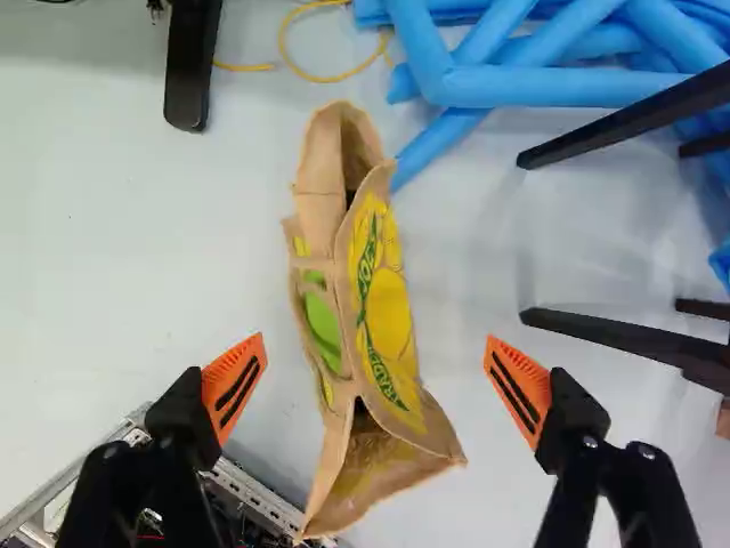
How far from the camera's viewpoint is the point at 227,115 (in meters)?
0.528

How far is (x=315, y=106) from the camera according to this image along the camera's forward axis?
545mm

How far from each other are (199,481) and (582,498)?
128mm

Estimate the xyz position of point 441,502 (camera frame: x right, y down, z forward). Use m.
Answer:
(0.168, 0.549, 0.681)

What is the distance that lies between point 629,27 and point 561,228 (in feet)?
1.292

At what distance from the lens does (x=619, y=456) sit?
102mm

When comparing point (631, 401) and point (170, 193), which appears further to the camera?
point (631, 401)

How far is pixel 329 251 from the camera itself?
291 millimetres

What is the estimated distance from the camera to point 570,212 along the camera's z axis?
2.084 ft

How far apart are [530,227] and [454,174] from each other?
8.62 inches

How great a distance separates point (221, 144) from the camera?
1.748ft

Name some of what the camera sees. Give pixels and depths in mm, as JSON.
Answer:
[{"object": "tote bag", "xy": [386, 315], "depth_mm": 479}, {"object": "floor", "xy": [138, 250], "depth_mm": 537}]

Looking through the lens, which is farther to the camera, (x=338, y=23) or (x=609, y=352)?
(x=609, y=352)

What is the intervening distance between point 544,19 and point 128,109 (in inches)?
32.82

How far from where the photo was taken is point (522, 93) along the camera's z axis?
0.427 meters

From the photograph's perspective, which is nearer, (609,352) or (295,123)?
(295,123)

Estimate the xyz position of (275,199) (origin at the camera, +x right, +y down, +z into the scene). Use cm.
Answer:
(-20.4, -17.5, 55.7)

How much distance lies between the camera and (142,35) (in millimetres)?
493
